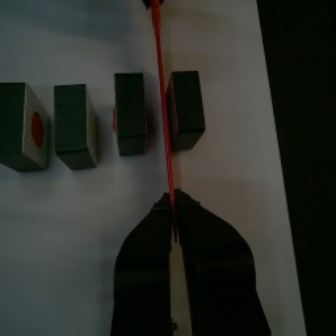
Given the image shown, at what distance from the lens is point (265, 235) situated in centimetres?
16.4

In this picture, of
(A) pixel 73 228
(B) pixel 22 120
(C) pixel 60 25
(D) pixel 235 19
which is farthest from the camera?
(D) pixel 235 19

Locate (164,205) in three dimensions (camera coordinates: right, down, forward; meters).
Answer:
(-0.002, 0.015, 0.117)

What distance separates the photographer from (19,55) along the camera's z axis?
0.161 metres

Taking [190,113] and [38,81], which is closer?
[190,113]

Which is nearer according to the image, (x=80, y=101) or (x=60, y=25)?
(x=80, y=101)

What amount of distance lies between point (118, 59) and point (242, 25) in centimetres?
11.9

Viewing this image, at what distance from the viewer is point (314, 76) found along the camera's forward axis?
19.2 cm

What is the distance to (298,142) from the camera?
0.590 ft

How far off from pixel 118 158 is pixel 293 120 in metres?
0.157

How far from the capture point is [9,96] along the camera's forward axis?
123mm

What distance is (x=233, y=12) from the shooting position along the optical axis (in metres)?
0.193

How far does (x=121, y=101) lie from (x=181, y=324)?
124 millimetres

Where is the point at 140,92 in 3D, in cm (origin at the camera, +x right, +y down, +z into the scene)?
(-1.8, -3.8, 13.1)

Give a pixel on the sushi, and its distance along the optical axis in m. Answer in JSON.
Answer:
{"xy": [130, 114], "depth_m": 0.128}

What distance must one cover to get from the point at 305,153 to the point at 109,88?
17.6cm

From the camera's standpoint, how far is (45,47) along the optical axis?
0.165 metres

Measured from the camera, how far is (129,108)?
12.8 cm
